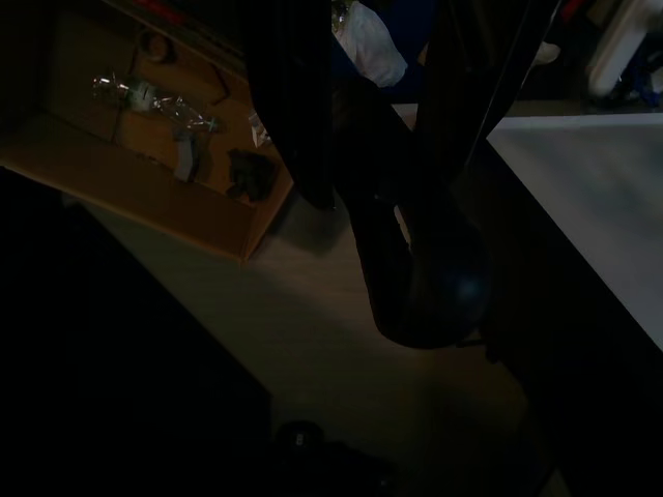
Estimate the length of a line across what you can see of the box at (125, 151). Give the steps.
Actual span ~ 23.5 cm
Edges: (103, 206), (160, 65)
Span in pixels = sqrt((160 - 103)**2 + (206 - 65)**2) = 152 px
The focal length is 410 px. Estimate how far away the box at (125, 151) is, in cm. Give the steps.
Distance = focal length * actual span / span in pixels = 410 * 23.5 / 152 = 63.4 cm
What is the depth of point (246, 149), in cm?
70.7
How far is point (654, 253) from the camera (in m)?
0.417
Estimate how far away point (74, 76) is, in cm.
63.4
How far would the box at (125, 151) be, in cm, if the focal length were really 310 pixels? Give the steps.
Distance = focal length * actual span / span in pixels = 310 * 23.5 / 152 = 47.9 cm
